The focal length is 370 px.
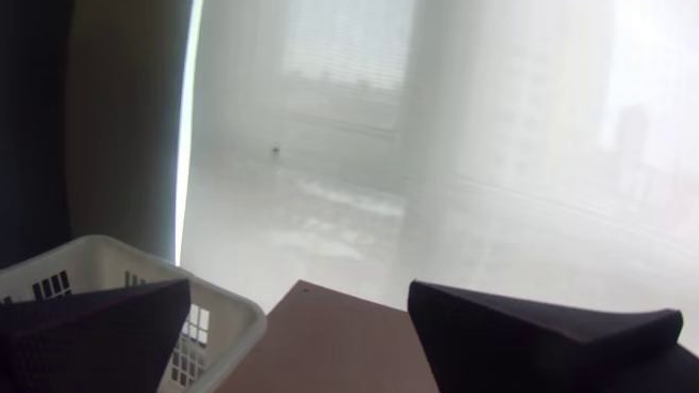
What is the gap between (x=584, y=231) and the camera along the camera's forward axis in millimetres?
593

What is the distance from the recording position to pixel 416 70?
613 millimetres

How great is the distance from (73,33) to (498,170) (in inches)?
47.45

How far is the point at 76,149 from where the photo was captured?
89.9 centimetres

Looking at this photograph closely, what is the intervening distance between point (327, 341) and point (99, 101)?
0.88m

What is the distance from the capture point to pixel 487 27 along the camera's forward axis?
0.56 m

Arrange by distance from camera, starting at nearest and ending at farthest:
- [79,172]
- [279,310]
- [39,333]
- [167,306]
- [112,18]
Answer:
[39,333]
[167,306]
[279,310]
[112,18]
[79,172]

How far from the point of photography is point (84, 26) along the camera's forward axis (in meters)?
0.80

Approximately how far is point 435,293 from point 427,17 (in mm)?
609

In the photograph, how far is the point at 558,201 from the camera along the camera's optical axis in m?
0.60

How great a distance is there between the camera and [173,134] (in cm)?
77.4

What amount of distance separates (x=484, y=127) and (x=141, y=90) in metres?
0.77

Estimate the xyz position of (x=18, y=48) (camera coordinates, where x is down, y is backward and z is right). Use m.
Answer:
(-0.427, -0.658, -0.905)

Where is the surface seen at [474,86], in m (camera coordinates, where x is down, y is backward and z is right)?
(-0.187, -0.594, 0.220)

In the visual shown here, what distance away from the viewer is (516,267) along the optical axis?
2.103 feet

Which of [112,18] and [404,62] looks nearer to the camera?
[404,62]

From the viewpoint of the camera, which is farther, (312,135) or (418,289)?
(312,135)

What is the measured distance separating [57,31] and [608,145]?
4.621ft

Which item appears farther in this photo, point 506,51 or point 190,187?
point 190,187

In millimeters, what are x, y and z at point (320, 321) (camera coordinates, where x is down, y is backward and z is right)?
(183, -519, -39)

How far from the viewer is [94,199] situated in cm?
91.1

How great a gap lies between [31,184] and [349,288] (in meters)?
0.98

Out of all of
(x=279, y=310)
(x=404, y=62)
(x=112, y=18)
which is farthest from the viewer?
(x=112, y=18)
